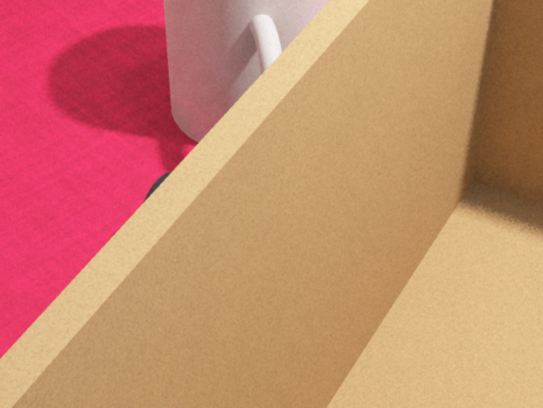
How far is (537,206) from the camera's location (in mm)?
545

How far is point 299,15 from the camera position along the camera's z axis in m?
0.54

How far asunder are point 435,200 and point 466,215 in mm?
37

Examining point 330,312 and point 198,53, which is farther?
point 198,53

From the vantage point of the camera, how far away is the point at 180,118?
585 mm

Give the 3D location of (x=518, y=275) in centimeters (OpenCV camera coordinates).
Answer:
(10.1, 2.9, 51.4)

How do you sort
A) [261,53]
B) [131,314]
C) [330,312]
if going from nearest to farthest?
[131,314] → [330,312] → [261,53]

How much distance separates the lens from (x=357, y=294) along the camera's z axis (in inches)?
17.82

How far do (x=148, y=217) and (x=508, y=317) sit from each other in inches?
9.42

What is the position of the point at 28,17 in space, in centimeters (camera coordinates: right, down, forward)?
(-12.7, -9.7, 65.8)

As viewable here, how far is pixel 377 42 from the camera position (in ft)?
1.25

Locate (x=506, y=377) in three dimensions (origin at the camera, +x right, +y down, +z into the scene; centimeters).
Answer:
(8.9, 6.5, 47.5)

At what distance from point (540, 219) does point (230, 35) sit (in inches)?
6.04

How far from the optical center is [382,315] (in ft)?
1.62

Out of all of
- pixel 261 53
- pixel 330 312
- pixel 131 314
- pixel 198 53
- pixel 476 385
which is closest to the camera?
pixel 131 314

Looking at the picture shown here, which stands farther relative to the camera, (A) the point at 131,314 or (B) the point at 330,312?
(B) the point at 330,312

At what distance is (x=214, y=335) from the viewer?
341mm

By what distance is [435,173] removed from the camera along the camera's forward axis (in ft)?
1.62

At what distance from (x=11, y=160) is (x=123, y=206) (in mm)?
62

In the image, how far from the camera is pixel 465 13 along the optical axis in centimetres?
45.8

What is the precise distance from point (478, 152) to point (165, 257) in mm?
277

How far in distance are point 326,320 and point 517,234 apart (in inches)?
5.39
